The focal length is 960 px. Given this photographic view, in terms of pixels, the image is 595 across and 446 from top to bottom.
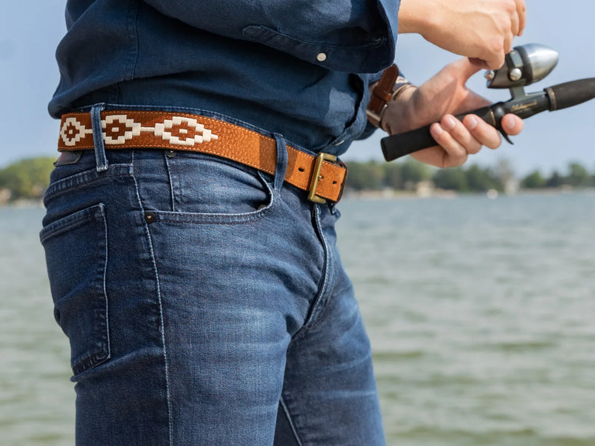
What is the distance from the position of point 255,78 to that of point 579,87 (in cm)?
69

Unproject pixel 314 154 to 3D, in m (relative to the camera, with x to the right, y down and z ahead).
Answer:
(0.02, -0.09, 1.32)

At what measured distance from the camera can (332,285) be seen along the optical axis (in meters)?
1.36

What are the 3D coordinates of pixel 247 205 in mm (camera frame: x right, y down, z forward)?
(-63, -22, 1206)

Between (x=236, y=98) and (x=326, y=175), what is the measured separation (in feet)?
0.61

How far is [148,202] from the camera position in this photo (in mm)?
1153

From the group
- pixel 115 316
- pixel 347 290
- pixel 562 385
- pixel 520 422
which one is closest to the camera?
pixel 115 316

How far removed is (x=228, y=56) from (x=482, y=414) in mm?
5747

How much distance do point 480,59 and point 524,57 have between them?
0.20 meters

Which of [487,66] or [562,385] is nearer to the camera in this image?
[487,66]

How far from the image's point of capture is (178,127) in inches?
46.2

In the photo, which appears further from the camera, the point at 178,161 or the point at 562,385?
the point at 562,385

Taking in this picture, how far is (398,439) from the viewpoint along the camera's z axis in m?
5.96

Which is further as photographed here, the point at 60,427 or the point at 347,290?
the point at 60,427

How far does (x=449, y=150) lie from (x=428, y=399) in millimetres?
5686

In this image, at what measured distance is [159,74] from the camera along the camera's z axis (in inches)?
46.3

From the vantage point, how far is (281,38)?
118 centimetres

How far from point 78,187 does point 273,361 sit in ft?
1.07

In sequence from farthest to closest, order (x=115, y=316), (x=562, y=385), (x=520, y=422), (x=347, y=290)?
(x=562, y=385)
(x=520, y=422)
(x=347, y=290)
(x=115, y=316)

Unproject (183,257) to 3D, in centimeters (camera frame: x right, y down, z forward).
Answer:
(-14, 4, 115)

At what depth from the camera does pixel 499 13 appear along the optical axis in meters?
1.32

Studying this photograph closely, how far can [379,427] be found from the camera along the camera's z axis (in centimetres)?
160

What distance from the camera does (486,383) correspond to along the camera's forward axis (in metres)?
7.65
